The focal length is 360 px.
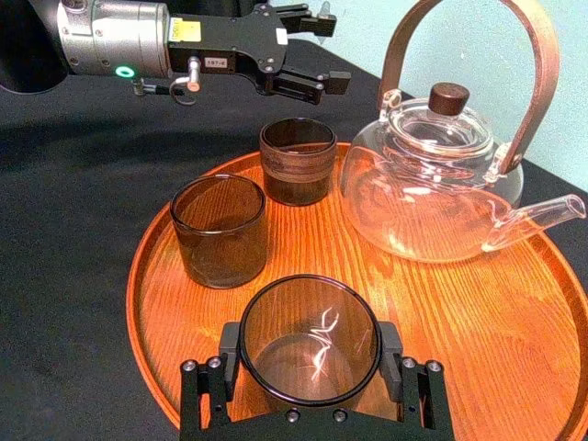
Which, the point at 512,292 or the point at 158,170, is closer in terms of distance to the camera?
the point at 512,292

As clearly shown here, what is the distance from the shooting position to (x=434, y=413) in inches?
5.50

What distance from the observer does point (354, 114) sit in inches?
20.20

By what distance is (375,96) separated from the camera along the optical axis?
565 mm

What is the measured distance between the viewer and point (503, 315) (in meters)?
0.26

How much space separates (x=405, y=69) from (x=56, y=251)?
541 mm

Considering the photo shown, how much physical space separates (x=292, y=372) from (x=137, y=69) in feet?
0.86

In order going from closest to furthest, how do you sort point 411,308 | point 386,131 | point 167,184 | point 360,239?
point 411,308 < point 386,131 < point 360,239 < point 167,184

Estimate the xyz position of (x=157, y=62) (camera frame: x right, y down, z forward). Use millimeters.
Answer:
(-112, -132, 290)

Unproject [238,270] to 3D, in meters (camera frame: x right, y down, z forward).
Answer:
(-0.042, 0.032, 0.262)

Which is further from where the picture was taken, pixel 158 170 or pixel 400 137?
pixel 158 170

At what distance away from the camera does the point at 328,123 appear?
0.49m

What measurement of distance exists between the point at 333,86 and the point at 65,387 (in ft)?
0.95

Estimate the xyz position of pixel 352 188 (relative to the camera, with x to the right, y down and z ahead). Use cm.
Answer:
(4.6, -3.0, 29.5)

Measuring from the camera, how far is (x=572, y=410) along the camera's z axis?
0.20 metres

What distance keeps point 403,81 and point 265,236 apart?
0.45 metres

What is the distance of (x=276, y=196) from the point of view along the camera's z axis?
1.137 ft

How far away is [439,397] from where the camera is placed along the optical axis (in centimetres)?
14.3

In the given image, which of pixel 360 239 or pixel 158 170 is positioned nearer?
pixel 360 239

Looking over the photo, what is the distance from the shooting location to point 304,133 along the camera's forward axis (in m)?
0.36

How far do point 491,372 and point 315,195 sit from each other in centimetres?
19.9

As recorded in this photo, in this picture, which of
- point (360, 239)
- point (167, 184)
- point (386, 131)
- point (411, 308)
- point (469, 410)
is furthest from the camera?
point (167, 184)

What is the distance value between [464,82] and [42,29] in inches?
18.67
